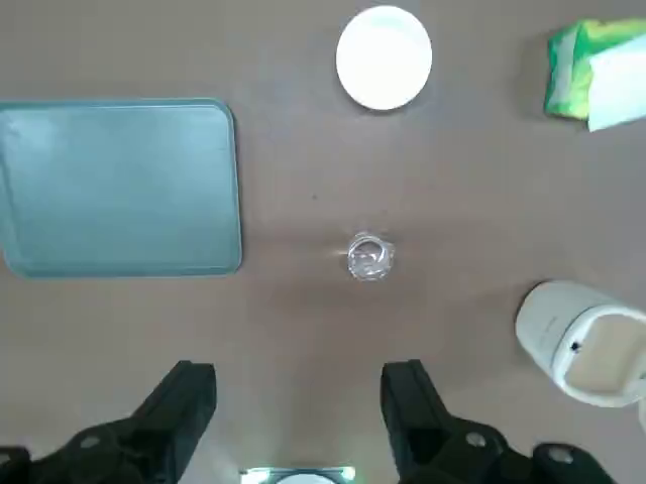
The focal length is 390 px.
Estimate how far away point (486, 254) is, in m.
0.592
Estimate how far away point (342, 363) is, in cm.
63.3
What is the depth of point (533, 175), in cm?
56.4
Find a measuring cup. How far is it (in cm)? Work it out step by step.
Position in the image: (368, 258)
Opposite edges: (362, 281), (377, 236)
Size in the image = sqrt((377 - 362)^2 + (281 - 236)^2) = 47 px
True size ≈ 7.2 cm
Depth = focal length * true size / size in the image = 390 * 7.2 / 47 = 59.7 cm
